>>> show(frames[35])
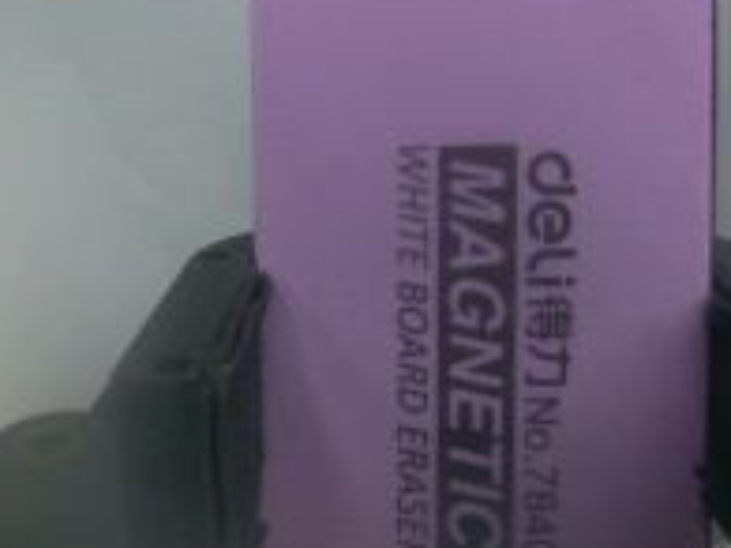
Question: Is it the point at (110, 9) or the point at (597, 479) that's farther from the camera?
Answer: The point at (110, 9)

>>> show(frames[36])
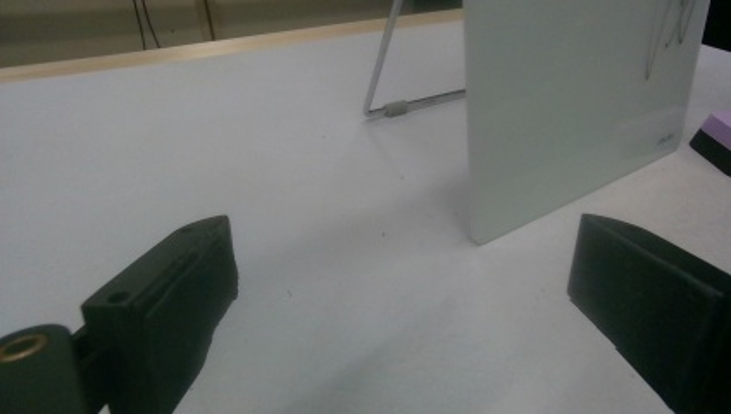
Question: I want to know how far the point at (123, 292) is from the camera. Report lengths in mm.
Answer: 62 mm

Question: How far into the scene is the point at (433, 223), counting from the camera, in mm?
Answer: 216 mm

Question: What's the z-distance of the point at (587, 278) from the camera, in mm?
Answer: 86 mm

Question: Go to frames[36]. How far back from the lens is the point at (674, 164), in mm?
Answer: 274 mm

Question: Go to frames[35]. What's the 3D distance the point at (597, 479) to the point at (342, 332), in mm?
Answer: 30 mm

